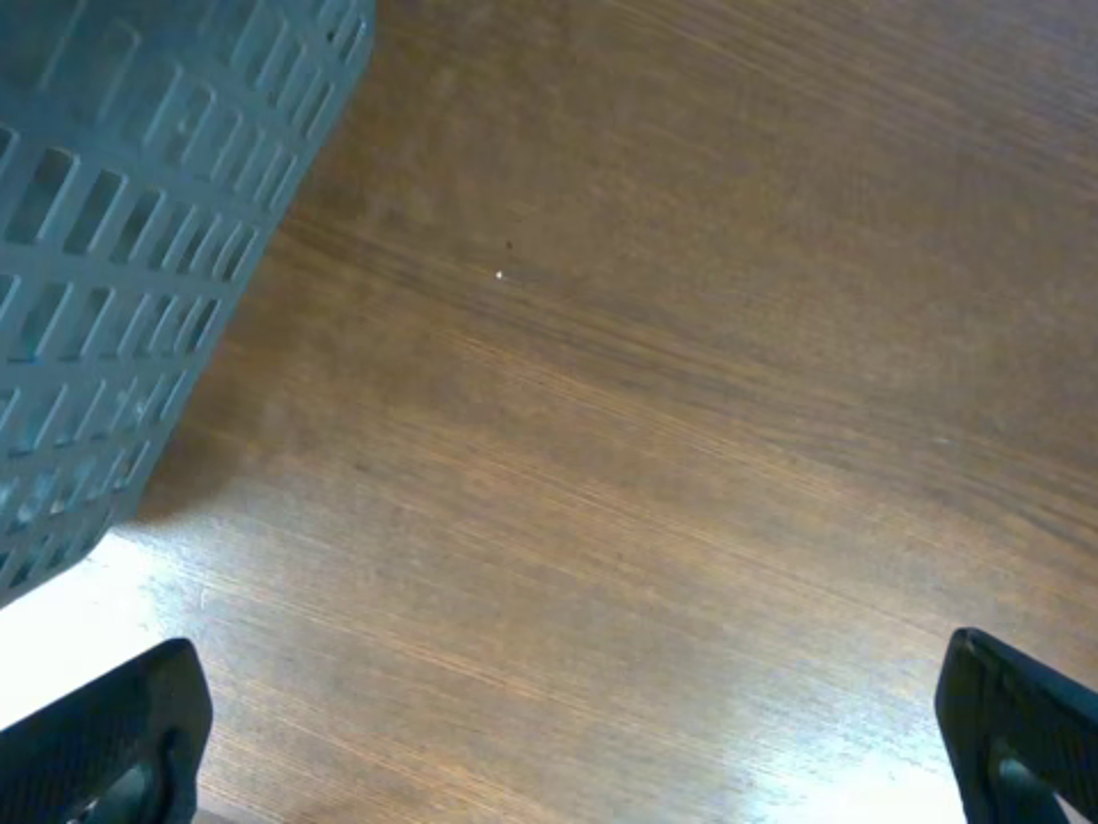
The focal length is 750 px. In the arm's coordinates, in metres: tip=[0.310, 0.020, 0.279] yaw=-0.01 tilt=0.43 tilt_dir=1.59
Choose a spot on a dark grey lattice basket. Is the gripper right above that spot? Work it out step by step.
Dark grey lattice basket: at (85, 136)
Spot straight below the gripper: (585, 465)
Offset right in the image ~ -0.135 m
Offset up in the image ~ 0.106 m
Image right, in the arm's axes = (cos(yaw), sin(yaw)) = (cos(-0.01), sin(-0.01)) = (1.000, -0.010)
Image up, in the arm's axes = (-sin(yaw), cos(yaw)) = (0.010, 1.000)
Move = offset right * image right + offset up * image up = -0.135 * (1.000, -0.010) + 0.106 * (0.010, 1.000) = (-0.134, 0.107) m
New position = tip + move = (0.310, 0.020) + (-0.134, 0.107) = (0.176, 0.127) m
Distance to move = sqrt((-0.134)**2 + 0.107**2) = 0.171 m
Lined up (within 0.02 m)? 0.171 >= 0.02, so no
